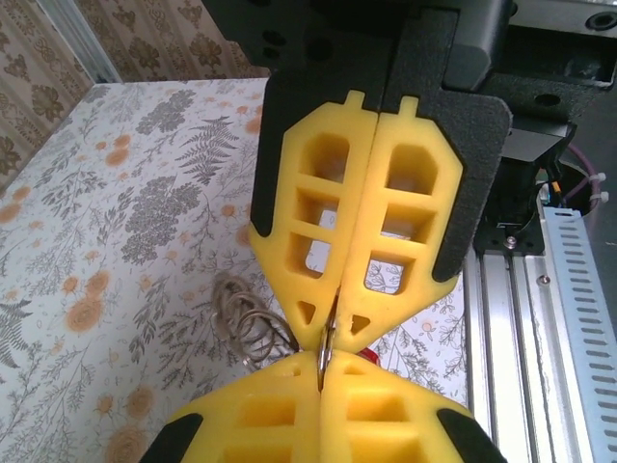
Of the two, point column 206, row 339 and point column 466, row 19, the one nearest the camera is point column 466, row 19.
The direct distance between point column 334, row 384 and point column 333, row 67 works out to 6.7 cm.
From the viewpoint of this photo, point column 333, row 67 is 8.2 cm away.
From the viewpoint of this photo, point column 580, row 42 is 8.9 cm away.
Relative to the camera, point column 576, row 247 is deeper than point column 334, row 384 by 33.2 cm.
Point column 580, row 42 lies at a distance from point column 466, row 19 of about 3.7 cm.
